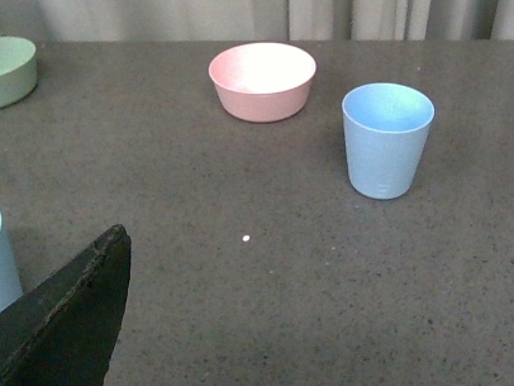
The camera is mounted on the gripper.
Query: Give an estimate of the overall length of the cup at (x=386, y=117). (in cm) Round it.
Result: 11
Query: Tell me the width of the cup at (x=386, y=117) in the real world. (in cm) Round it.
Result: 7
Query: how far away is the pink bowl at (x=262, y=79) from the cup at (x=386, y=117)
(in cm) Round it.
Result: 21
